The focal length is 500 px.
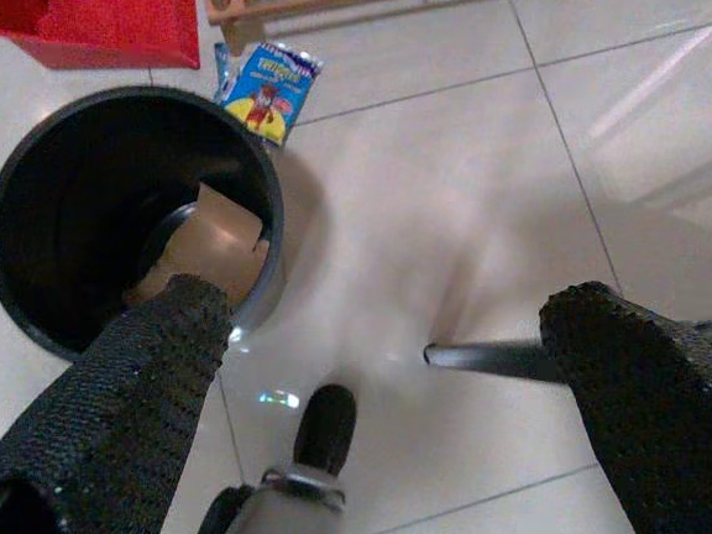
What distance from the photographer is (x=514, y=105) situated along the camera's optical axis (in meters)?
0.73

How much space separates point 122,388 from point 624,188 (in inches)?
31.16

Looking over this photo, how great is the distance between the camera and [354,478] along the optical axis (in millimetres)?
654

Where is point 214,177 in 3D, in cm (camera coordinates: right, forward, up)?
(-18.2, 63.5, 11.5)

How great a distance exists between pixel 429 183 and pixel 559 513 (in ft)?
1.55

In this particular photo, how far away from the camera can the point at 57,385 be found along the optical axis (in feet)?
0.21

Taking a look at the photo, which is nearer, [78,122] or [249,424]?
[78,122]

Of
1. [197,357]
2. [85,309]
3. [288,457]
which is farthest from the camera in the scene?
[288,457]

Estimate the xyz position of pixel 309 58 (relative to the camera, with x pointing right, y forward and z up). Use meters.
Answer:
(-0.069, 0.723, 0.306)

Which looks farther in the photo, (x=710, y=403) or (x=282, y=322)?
(x=282, y=322)

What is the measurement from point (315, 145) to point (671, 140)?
0.53 m

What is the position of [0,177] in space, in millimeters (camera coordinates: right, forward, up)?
(-315, 437, 80)

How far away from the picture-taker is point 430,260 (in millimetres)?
696

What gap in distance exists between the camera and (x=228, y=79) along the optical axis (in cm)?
71.9

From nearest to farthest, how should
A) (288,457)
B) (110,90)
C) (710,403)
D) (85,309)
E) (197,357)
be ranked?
(710,403)
(197,357)
(110,90)
(85,309)
(288,457)

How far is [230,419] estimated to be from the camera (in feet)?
2.18

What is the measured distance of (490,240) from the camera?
703 mm

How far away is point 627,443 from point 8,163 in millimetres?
519

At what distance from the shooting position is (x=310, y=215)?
703mm

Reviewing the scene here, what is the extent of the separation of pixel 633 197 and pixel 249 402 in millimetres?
620

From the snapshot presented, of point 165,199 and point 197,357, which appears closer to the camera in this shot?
point 197,357

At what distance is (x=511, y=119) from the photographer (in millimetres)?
729

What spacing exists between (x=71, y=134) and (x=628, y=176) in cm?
72.0
